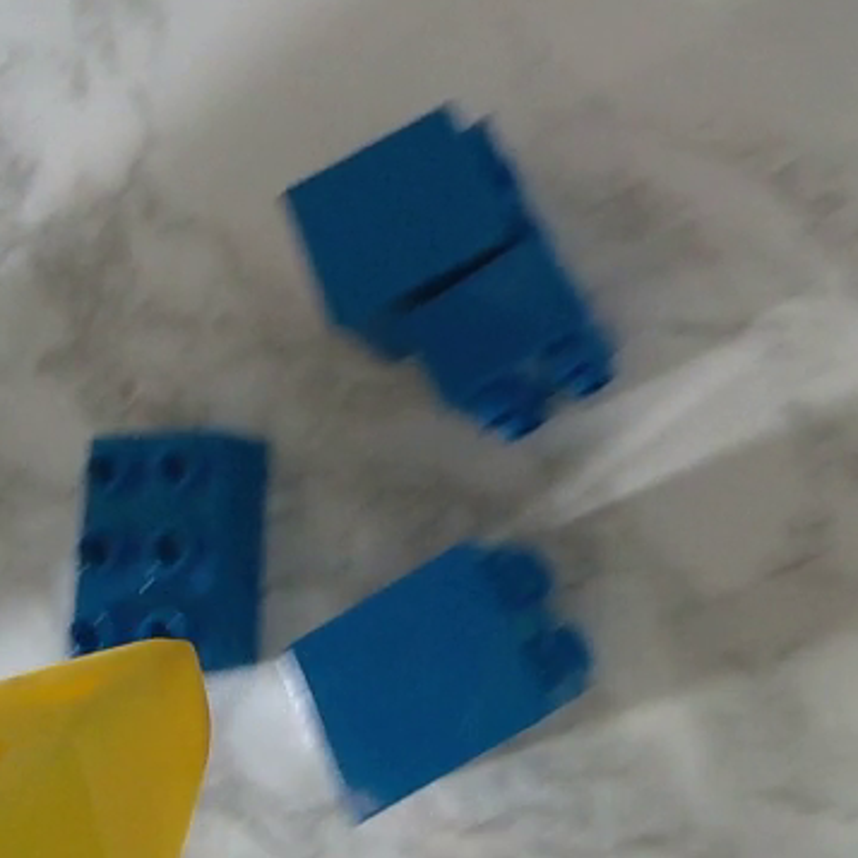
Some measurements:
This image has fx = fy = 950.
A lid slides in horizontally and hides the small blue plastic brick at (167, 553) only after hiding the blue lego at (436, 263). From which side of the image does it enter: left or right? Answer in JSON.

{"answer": "right"}

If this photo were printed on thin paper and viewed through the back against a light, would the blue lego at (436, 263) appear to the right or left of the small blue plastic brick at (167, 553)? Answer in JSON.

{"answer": "left"}

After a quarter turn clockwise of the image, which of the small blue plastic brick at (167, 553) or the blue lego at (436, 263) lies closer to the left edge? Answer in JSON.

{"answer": "the small blue plastic brick"}

